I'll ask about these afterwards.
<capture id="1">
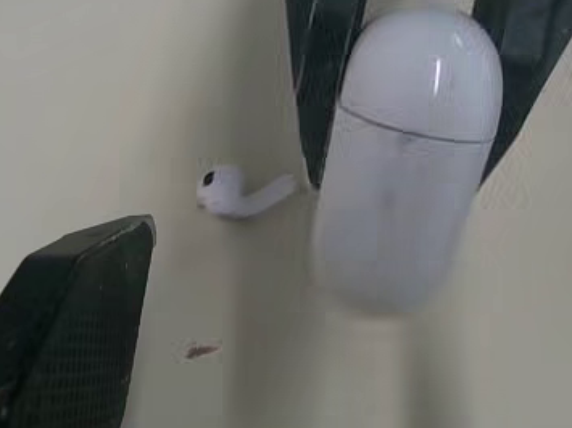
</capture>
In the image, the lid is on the right.
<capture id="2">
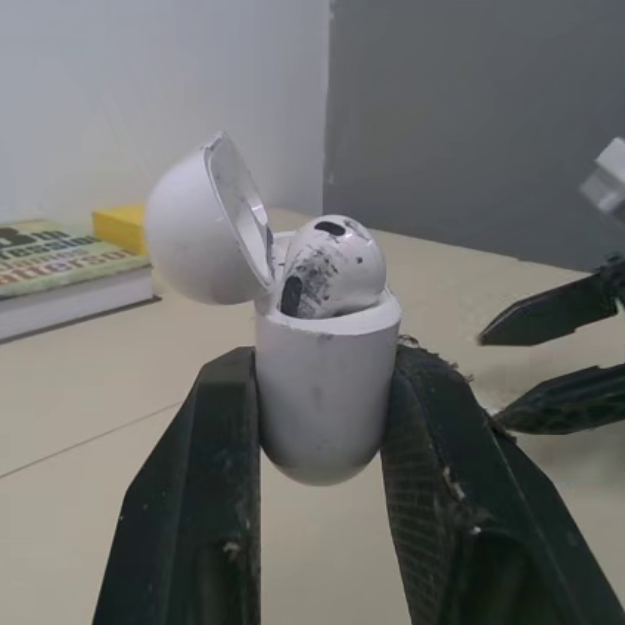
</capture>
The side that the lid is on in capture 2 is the left.
